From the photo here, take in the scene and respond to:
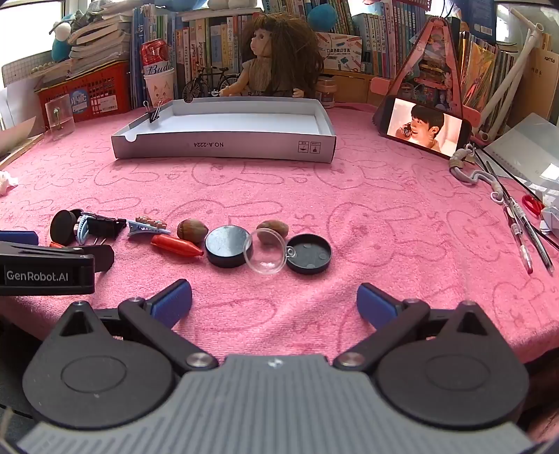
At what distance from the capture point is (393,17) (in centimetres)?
46.2

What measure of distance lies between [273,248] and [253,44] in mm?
484

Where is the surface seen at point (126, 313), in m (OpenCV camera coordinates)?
(-0.050, 0.030, 0.073)

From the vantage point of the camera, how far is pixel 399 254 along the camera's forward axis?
0.19m

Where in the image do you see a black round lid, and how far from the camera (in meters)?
[309,257], 0.178 meters

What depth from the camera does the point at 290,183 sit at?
0.27m

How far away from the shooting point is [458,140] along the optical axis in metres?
0.35

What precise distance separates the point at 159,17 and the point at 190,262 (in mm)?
683

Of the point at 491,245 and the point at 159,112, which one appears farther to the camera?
the point at 159,112

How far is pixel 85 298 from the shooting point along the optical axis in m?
0.14

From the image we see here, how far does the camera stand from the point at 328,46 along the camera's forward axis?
0.52 m

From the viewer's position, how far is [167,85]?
532 millimetres

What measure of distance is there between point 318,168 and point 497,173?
14.14 inches

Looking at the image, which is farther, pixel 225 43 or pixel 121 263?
pixel 225 43

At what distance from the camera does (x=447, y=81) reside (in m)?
0.34

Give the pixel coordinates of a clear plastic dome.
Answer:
[267, 252]

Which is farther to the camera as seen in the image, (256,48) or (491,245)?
(256,48)

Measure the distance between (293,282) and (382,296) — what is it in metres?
0.07

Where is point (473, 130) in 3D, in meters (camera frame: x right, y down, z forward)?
(0.474, -0.220, 0.462)
